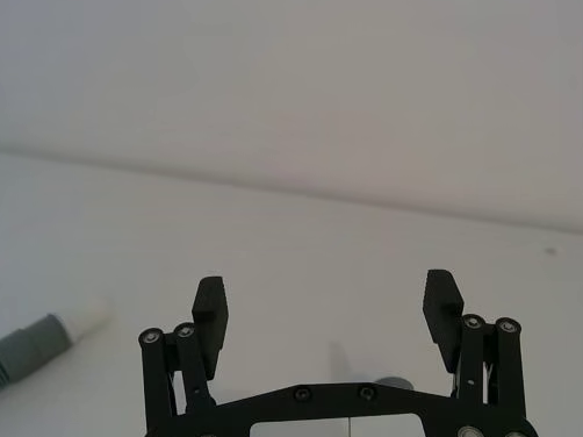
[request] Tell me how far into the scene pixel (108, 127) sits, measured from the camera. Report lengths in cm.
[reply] 48.6 cm
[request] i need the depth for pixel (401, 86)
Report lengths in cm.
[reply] 39.4 cm
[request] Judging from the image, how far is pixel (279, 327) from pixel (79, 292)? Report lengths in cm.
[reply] 16.2 cm
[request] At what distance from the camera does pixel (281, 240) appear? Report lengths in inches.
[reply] 16.2 in
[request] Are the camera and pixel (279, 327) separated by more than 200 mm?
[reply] yes
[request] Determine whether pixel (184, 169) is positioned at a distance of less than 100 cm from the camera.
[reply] yes
